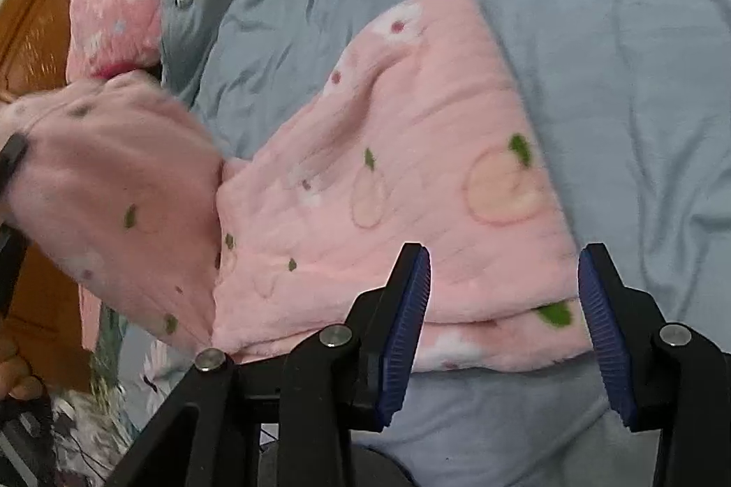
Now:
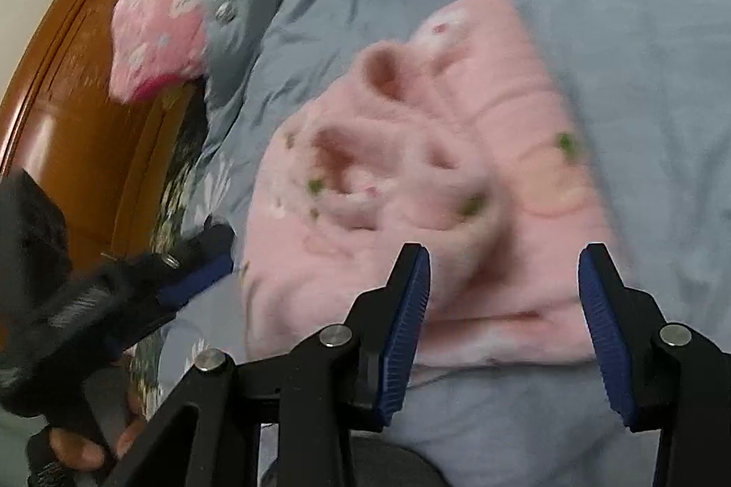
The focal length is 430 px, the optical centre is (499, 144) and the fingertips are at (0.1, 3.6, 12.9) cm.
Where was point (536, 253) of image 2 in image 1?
[492, 261]
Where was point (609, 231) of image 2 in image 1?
[569, 237]
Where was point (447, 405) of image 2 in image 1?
[413, 407]
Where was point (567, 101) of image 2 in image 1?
[525, 101]
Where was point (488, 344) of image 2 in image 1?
[447, 350]
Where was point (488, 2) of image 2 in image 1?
out of view
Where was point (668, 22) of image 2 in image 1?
[636, 23]
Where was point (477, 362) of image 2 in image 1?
[436, 367]
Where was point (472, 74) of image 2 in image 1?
[426, 72]
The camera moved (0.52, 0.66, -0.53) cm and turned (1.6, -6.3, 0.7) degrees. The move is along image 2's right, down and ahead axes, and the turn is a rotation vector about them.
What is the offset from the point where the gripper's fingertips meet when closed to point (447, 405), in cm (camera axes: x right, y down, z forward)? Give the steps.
Same point in image 1: (413, 407)
Lens distortion: too large to triangulate
Depth ≈ 23.7 cm
Right of the camera ≈ -3.4 cm
Down from the camera ≈ 16.7 cm
From the fingertips = (right, down, depth) - fingertips = (-3.4, 16.7, 23.7) - (0.1, 3.6, 12.9) = (-3.5, 13.1, 10.8) cm
Between the fingers? no
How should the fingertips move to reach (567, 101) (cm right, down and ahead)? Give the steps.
Same point in image 1: (525, 101)
Lens distortion: too large to triangulate
Depth ≈ 26.2 cm
Right of the camera = (x - centre x) × depth / focal length = (567 - 499) × 26.2 / 430 = 4.1 cm
Down from the camera = (y - centre y) × depth / focal length = (101 - 144) × 26.2 / 430 = -2.6 cm
From the fingertips = (right, down, depth) - fingertips = (4.1, -2.6, 26.2) - (0.1, 3.6, 12.9) = (4.0, -6.2, 13.3) cm
Between the fingers? no
